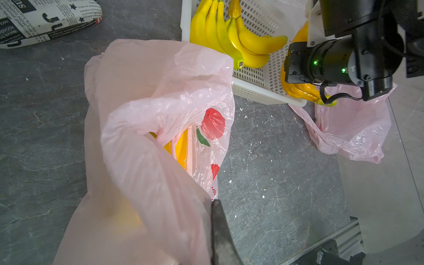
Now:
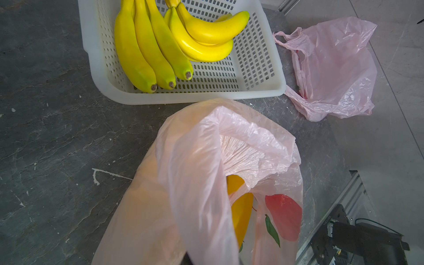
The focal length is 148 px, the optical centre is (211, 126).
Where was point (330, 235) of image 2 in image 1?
[319, 262]
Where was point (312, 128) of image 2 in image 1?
[321, 159]
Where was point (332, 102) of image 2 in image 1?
[344, 138]
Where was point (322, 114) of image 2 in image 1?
[333, 148]
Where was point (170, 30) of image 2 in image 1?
[227, 33]
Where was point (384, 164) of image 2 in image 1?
[386, 217]
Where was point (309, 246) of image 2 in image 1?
[296, 263]
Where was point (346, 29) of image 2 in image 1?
hidden
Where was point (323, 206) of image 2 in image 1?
[317, 233]
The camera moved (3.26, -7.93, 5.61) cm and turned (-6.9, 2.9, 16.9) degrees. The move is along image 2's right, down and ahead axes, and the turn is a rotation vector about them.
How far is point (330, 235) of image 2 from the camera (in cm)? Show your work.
Same point in image 1: (319, 262)
Lens distortion: small, but non-square pixels can throw off triangulation
Depth by eye: about 42.1 cm
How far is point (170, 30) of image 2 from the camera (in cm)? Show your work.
Same point in image 1: (227, 33)
Lens distortion: small, but non-square pixels can throw off triangulation
Depth by eye: about 27.4 cm
